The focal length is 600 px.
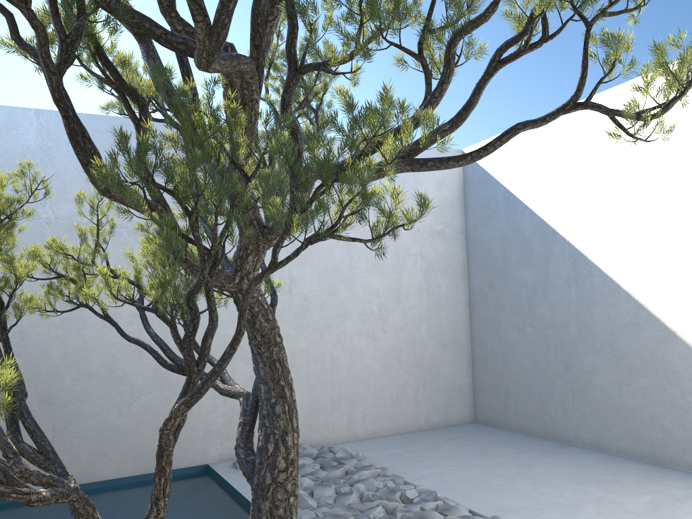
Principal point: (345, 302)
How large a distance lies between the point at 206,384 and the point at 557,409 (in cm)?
421

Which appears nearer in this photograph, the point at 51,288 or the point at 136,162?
the point at 136,162

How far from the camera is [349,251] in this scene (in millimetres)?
5448

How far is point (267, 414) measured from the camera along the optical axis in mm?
2012

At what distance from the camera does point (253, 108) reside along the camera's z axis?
1.58 metres

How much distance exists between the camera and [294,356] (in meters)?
5.18

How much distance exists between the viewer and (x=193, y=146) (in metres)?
1.45

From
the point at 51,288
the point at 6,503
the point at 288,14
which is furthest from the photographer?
the point at 6,503

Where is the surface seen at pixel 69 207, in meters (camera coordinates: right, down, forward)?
(-2.04, -0.71, 4.42)

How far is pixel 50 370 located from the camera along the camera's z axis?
4329 mm

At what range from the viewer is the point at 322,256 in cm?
532

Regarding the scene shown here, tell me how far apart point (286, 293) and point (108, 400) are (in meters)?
1.65

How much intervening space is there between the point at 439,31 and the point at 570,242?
3854mm

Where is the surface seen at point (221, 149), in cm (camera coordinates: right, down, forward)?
(-30, -37, 144)

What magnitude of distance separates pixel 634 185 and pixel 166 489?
12.8 ft

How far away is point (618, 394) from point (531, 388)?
905 mm

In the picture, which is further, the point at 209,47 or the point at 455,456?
the point at 455,456

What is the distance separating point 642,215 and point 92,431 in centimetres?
430

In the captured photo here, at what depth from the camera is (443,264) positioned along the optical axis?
5.91 meters

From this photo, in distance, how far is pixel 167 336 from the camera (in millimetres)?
4706

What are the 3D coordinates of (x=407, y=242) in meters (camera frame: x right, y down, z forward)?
(0.59, -0.58, 5.73)

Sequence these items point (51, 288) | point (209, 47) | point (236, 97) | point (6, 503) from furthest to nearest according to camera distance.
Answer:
point (6, 503) > point (51, 288) > point (236, 97) > point (209, 47)

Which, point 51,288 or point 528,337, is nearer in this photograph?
point 51,288
